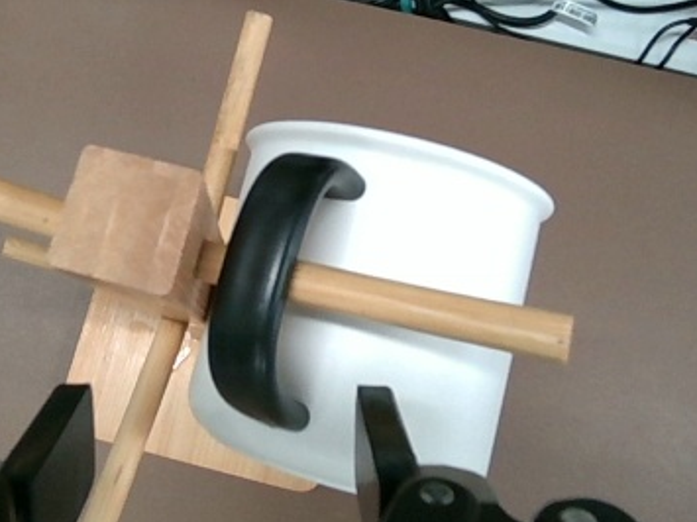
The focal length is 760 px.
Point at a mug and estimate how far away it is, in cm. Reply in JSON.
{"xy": [417, 216], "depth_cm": 19.0}
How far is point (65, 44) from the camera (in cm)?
51.8
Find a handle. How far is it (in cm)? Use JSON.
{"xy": [268, 289], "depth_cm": 16.0}
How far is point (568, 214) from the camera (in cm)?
50.7
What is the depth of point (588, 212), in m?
0.509
